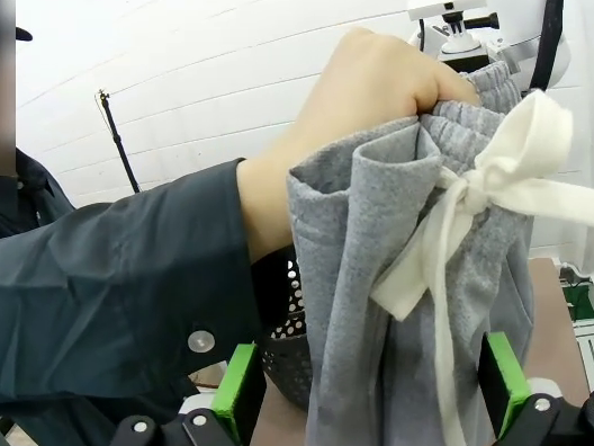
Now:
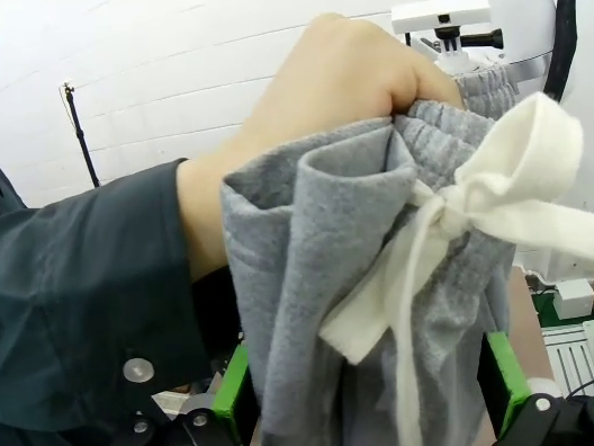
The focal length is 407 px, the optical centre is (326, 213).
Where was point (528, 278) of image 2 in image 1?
[563, 271]
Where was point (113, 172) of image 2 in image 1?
[151, 175]
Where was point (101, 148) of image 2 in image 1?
[139, 151]
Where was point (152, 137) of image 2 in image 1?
[189, 140]
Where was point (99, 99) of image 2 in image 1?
[135, 104]
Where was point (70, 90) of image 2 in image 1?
[105, 97]
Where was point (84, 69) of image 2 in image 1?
[119, 75]
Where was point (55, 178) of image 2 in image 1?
[94, 182]
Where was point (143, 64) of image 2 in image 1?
[177, 69]
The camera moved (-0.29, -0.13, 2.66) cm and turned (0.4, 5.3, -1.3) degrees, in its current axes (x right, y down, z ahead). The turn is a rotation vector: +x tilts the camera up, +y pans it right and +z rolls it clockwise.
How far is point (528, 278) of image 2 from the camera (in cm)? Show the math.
Match in image 1: (563, 271)
Lens distortion: too large to triangulate
Depth by eye ≈ 168.7 cm
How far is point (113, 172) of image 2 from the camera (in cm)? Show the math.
Match in image 1: (151, 175)
Lens distortion: too large to triangulate
Depth by eye ≈ 202.4 cm
